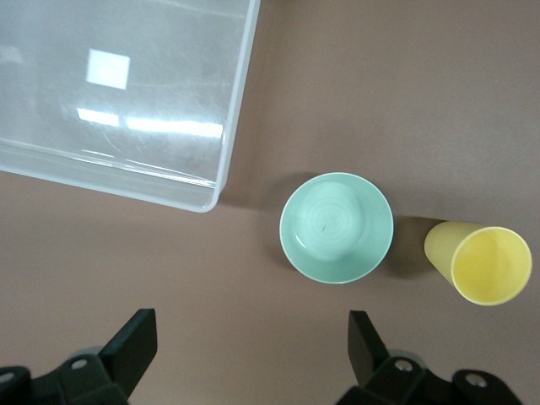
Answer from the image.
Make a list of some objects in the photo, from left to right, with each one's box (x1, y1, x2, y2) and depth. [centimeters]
clear plastic container: [0, 0, 260, 212], 36.5 cm
mint green bowl: [280, 172, 393, 284], 38.1 cm
yellow cup: [424, 222, 532, 305], 35.1 cm

